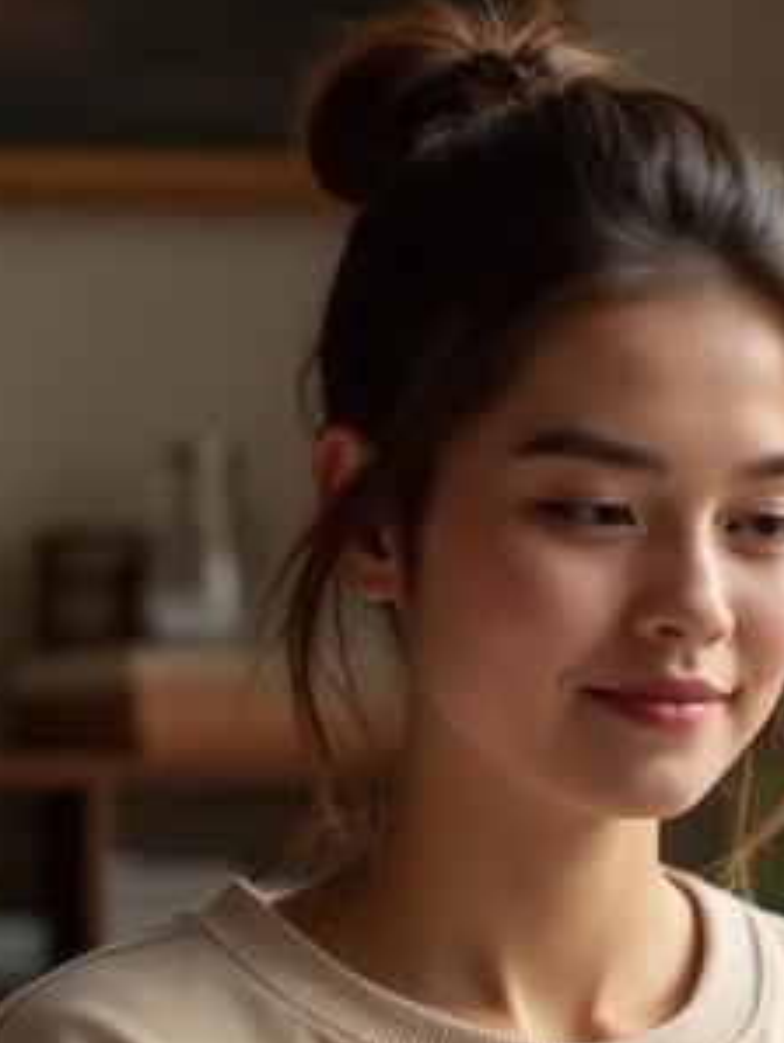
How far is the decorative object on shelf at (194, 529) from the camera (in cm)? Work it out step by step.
Edge pixels: (194, 436), (194, 646)
Real span: about 20.5 cm
Span in the image = 646 - 436 = 210 px
Focal length: about 4940 px
Depth = focal length * real span / span in the image = 4940 * 20.5 / 210 = 482.2 cm
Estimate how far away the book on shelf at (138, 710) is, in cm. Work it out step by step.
Edge pixels: (10, 708), (295, 713)
Real span: about 27.1 cm
Span in the image = sqrt((295 - 10)^2 + (713 - 708)^2) = 285 px
Depth = focal length * real span / span in the image = 4940 * 27.1 / 285 = 469.7 cm
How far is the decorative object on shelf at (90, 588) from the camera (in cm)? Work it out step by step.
Edge pixels: (90, 522), (90, 654)
Real span: about 13.0 cm
Span in the image = 654 - 522 = 132 px
Depth = focal length * real span / span in the image = 4940 * 13.0 / 132 = 486.5 cm
